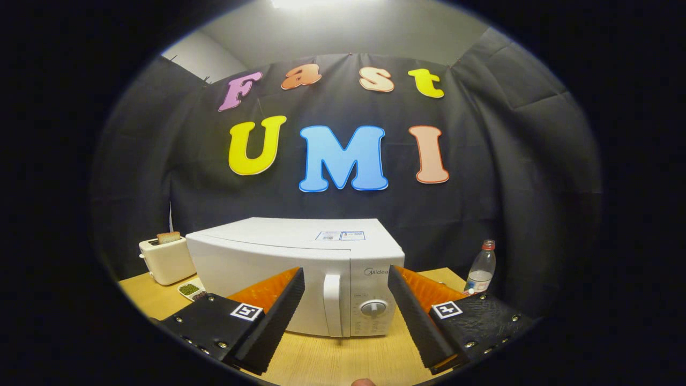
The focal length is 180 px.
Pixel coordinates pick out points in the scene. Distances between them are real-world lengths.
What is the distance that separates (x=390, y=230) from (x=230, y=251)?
564 millimetres

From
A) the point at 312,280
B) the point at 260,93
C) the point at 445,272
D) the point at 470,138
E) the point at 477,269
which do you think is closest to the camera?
the point at 312,280

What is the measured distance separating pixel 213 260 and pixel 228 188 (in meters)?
0.598

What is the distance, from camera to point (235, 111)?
68.9 cm

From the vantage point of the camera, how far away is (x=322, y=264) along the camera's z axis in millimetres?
193

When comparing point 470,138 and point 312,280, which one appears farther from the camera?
point 470,138

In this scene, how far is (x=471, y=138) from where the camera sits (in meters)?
0.616

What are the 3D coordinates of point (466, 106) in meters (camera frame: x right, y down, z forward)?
(0.609, -0.549, 0.620)

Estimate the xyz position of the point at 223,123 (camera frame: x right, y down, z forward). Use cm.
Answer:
(-67.4, -47.3, 67.9)

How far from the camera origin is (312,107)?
27.15 inches

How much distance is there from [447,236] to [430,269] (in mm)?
173

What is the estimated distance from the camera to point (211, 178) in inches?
25.92

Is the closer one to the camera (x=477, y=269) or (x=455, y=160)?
(x=477, y=269)

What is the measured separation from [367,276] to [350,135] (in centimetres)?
63.7

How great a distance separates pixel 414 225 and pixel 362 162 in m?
0.349

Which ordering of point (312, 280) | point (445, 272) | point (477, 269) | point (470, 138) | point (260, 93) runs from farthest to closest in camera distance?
point (260, 93) → point (470, 138) → point (445, 272) → point (477, 269) → point (312, 280)

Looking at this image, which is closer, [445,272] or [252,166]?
[445,272]

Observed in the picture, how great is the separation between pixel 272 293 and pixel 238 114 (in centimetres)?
99.3

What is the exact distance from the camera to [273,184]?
68.0 centimetres

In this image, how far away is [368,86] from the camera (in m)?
0.695

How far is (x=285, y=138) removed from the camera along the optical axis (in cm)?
68.7

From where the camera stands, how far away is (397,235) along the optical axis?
2.121 feet

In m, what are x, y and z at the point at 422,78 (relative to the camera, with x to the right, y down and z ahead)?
(0.423, -0.796, 0.690)
